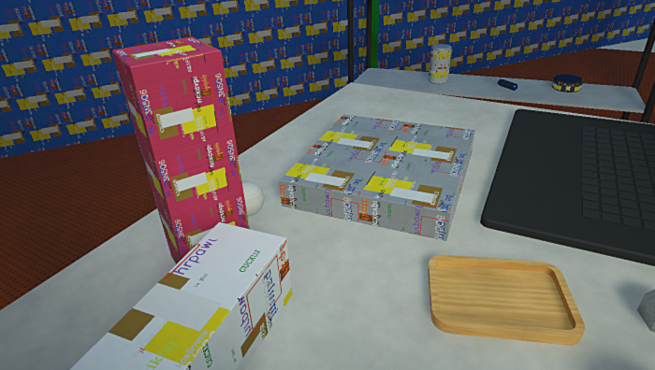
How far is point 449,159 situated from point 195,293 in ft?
1.183

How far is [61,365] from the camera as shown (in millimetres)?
355

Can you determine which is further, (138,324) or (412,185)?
(412,185)

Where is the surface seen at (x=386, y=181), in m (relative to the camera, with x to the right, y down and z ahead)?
(0.070, -0.004, 0.512)

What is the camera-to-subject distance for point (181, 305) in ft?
1.028

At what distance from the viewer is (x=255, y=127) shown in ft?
9.228

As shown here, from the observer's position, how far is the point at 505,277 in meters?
0.420

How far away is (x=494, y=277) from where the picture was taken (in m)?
0.421

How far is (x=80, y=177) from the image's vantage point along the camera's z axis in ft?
7.648

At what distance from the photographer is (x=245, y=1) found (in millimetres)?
2697

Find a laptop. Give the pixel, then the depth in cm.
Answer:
[612, 188], 52.9 cm

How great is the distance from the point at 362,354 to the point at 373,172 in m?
0.236

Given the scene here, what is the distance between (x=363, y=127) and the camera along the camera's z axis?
64.7cm

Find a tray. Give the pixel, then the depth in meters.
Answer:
(502, 300), 0.396 meters

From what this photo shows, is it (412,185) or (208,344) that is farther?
(412,185)

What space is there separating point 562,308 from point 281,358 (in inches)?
9.77

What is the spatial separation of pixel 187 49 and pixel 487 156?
0.456 m

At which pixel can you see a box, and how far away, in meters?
(184, 136), 0.353 meters

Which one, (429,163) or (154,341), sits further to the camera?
(429,163)

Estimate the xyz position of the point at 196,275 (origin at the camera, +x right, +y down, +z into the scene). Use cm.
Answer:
(-10.2, 7.1, 34.1)
